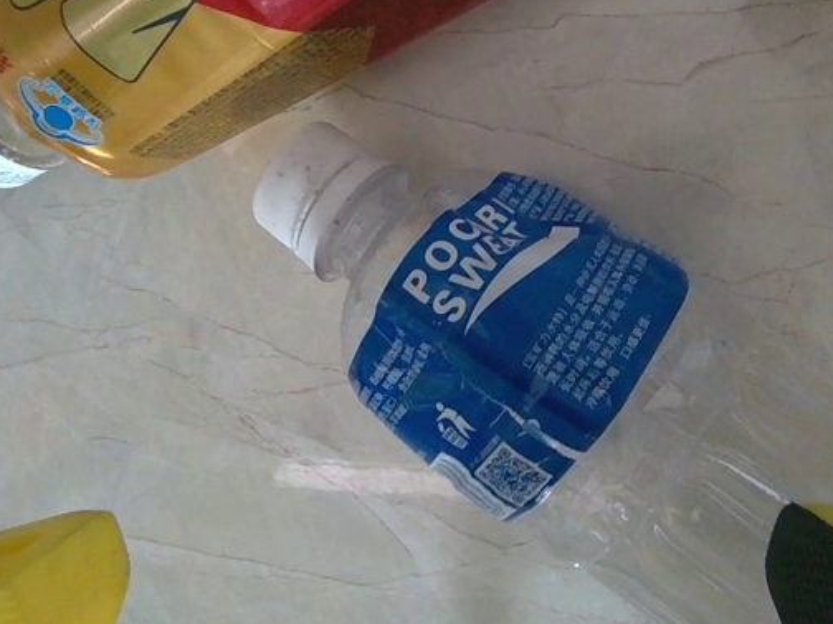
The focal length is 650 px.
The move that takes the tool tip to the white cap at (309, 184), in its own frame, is 2.9 cm to the left, 3.2 cm up and 6.9 cm forward.
